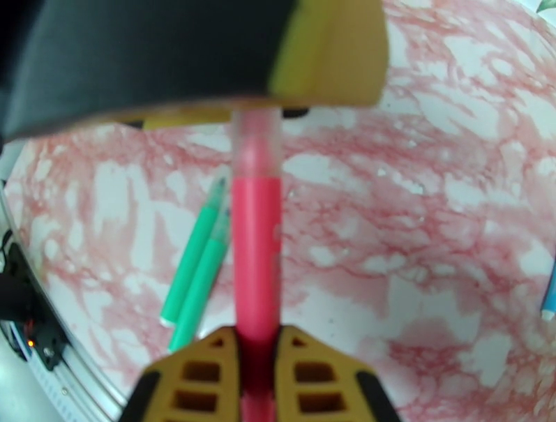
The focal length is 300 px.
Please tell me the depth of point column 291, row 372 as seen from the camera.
6.4 cm.
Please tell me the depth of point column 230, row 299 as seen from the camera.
20.4 cm.
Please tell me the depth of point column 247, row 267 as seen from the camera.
8.2 cm.
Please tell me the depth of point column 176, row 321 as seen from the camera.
19.6 cm.
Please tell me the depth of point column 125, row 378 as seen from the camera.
20.2 cm.
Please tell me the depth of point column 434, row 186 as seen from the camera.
19.4 cm.
